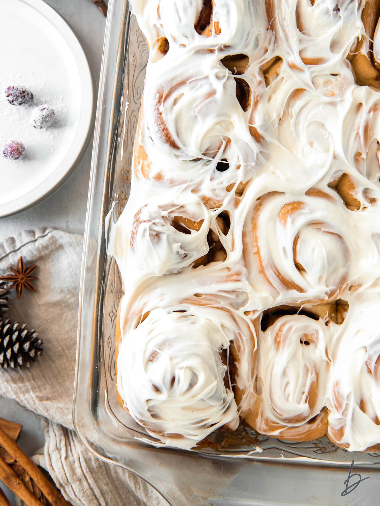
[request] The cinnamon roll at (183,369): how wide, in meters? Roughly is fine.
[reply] To grasp the cinnamon roll at (183,369), the gripper must open about 0.07 meters.
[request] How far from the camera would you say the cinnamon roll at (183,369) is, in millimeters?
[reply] The depth of the cinnamon roll at (183,369) is 326 millimeters.
